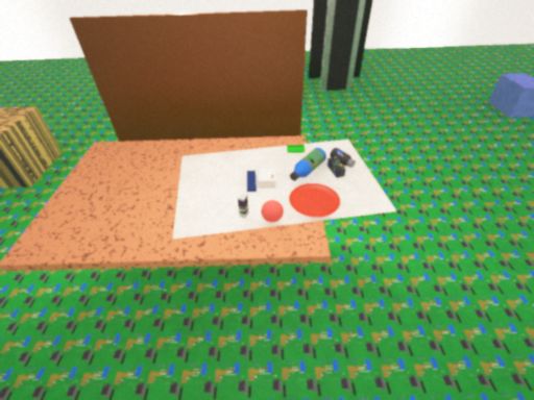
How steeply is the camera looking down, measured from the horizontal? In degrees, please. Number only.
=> 42
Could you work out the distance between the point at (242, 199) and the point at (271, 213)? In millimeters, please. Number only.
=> 91
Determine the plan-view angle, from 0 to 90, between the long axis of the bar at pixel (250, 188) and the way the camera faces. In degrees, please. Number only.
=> 2
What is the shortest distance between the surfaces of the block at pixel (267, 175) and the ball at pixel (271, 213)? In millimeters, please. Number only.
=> 111
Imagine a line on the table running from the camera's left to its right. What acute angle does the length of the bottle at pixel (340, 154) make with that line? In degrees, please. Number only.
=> 55
